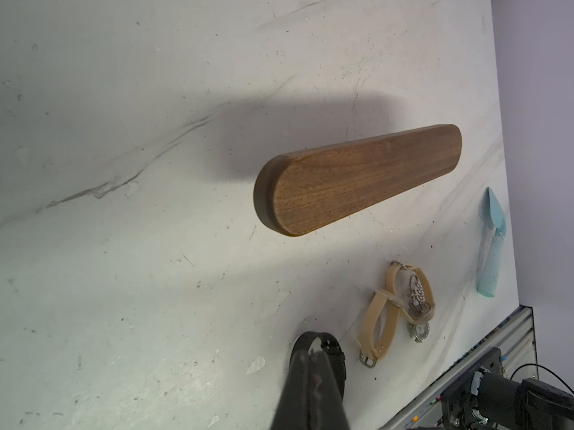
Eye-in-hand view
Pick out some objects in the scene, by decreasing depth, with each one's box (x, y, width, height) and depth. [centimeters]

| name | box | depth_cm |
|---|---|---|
| light blue plastic scoop | [477, 188, 30, 109] | 50.3 |
| tan leather strap | [358, 262, 77, 105] | 31.0 |
| brown wooden block | [253, 124, 209, 112] | 17.8 |

